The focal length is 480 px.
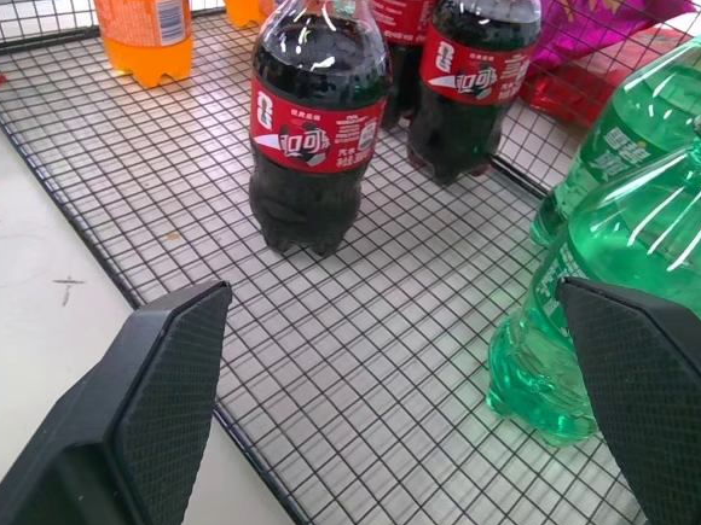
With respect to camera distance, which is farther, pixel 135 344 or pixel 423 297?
pixel 423 297

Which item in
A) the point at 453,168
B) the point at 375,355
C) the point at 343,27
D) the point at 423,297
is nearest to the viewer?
the point at 343,27

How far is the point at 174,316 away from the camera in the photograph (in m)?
0.078

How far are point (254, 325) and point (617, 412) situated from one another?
0.594ft

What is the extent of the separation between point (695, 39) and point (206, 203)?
25.8cm

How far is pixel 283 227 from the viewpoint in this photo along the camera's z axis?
25.1 cm

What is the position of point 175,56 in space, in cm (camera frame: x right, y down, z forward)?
(-12.7, -15.0, 34.7)

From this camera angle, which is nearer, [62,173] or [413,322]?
[413,322]

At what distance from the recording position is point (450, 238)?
11.78 inches

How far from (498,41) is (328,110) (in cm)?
11.6

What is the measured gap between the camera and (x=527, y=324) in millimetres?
188

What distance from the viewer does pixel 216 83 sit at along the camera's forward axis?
1.226 ft

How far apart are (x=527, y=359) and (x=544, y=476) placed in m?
0.060

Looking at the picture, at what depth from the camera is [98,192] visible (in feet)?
0.913

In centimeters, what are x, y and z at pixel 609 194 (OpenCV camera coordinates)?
(8.3, -2.2, 15.2)

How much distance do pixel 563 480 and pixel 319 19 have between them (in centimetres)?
22.3

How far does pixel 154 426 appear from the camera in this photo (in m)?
0.064

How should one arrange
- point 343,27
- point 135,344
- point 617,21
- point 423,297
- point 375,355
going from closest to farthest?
point 135,344 < point 343,27 < point 375,355 < point 423,297 < point 617,21

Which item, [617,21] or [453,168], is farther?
[617,21]

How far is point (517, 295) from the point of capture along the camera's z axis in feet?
0.911

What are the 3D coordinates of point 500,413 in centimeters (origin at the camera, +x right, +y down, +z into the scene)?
(7.0, 7.0, 22.0)

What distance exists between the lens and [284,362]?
226mm

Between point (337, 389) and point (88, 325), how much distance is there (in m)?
0.120
